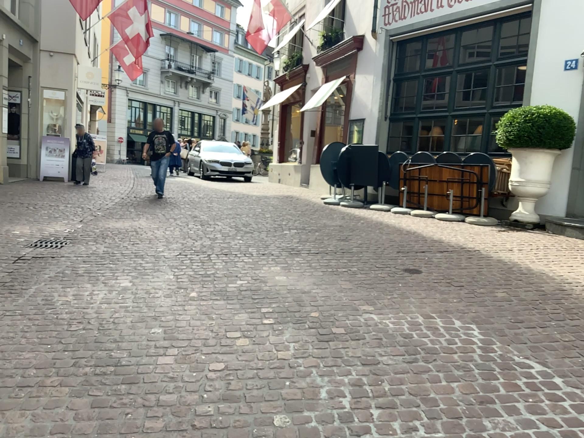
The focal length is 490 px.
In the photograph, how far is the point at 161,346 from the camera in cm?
292

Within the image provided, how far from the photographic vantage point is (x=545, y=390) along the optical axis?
8.15 feet

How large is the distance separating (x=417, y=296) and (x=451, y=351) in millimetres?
997

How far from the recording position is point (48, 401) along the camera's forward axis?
92.0 inches

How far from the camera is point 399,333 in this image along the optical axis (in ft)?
10.3

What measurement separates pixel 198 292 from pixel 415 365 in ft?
6.08

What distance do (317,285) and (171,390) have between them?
1.90 metres

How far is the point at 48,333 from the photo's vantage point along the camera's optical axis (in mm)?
3074

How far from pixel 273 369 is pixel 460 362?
1058 mm

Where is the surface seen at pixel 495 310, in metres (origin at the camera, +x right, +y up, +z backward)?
(1.52, -0.67, -3.58)

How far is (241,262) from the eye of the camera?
15.8ft

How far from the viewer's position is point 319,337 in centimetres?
307

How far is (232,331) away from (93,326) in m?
0.92

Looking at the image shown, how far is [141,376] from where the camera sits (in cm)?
258

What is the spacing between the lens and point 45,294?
3.77m

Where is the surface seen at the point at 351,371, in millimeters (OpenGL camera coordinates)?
(347, -827, -2648)

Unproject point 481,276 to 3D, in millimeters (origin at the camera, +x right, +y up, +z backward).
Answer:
(1775, -520, -4473)
